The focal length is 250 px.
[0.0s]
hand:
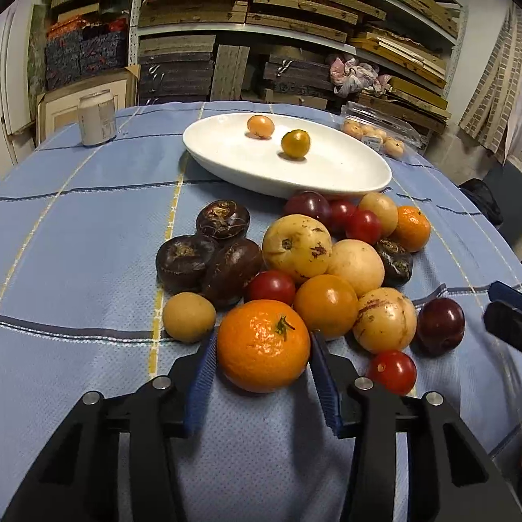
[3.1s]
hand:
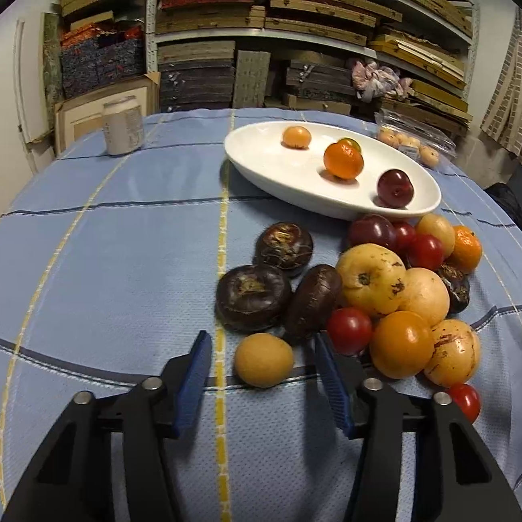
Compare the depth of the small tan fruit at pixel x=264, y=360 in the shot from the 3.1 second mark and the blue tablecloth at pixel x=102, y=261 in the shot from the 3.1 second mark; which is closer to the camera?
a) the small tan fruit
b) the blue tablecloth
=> a) the small tan fruit
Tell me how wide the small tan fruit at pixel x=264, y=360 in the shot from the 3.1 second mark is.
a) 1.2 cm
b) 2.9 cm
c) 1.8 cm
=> b) 2.9 cm
